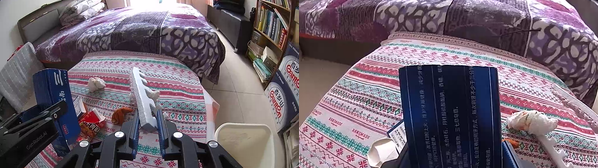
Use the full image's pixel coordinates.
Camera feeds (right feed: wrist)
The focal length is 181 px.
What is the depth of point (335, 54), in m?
0.79
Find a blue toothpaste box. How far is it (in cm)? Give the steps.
Pixel: (453, 150)
Opposite edges: (409, 158), (502, 152)
Span in pixels = sqrt((502 - 409)^2 + (158 - 152)^2) = 93 px
True span ≈ 5.4 cm
Depth = focal length * true span / span in pixels = 181 * 5.4 / 93 = 10.5 cm
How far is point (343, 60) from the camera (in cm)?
80.6
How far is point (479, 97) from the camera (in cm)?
9.8
